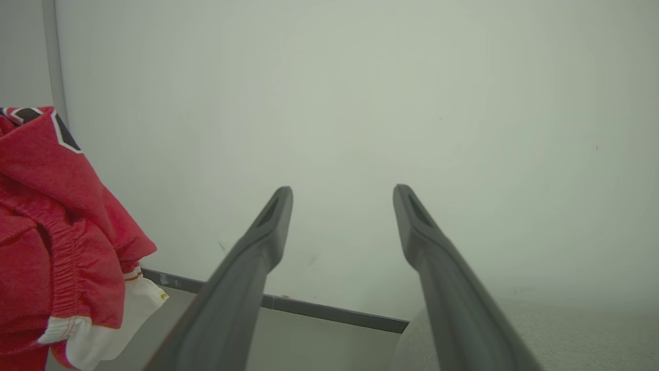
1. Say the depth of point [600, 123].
50.3cm
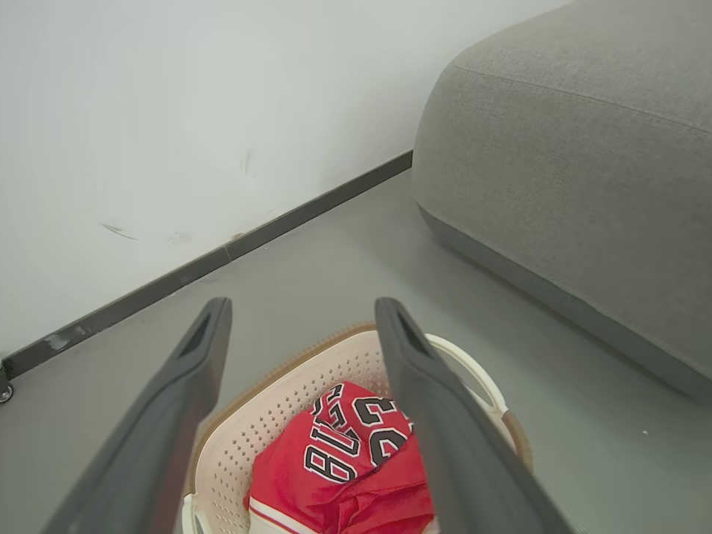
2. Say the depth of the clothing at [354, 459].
36.8cm
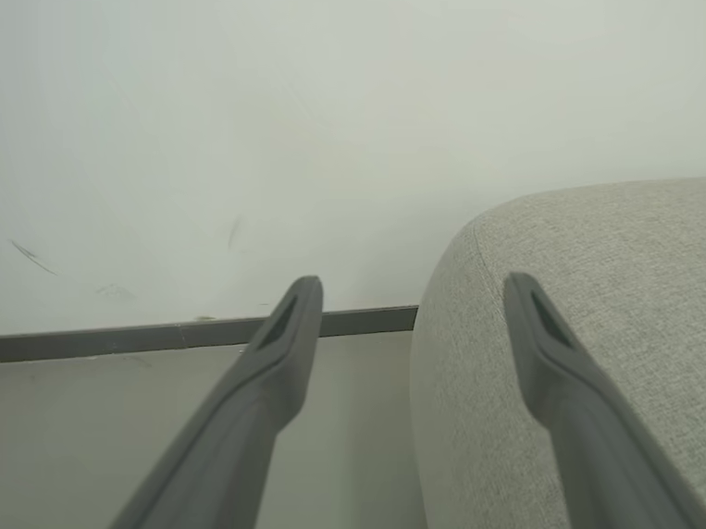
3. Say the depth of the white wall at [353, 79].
51.4cm
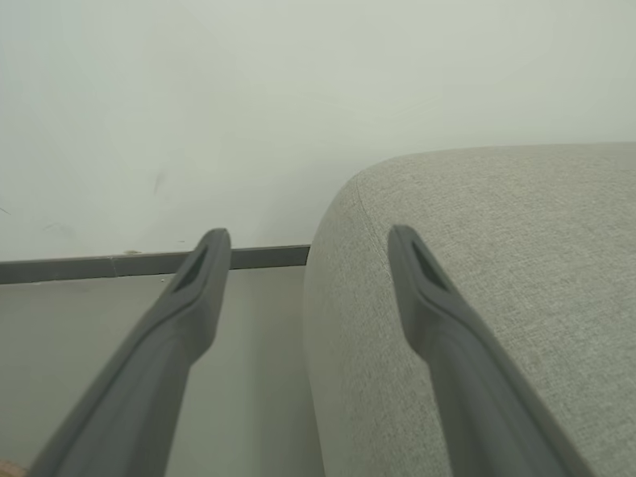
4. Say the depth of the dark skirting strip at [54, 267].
65.6cm
